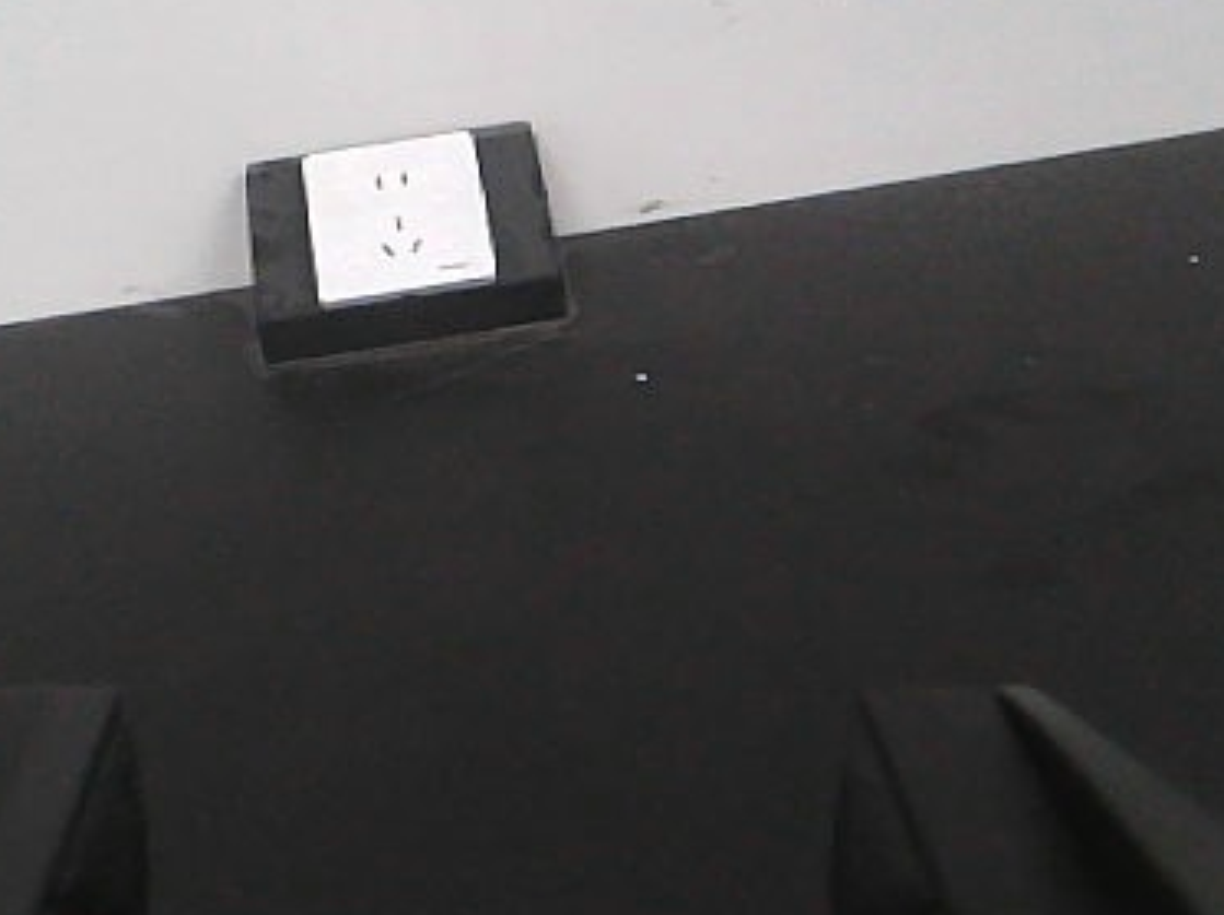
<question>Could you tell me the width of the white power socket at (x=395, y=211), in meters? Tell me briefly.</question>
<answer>In reality, the white power socket at (x=395, y=211) is 0.083 meters wide.</answer>
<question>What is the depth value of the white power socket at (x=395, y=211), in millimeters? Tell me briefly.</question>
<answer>In camera coordinates, the white power socket at (x=395, y=211) has a depth of 775 millimeters.</answer>
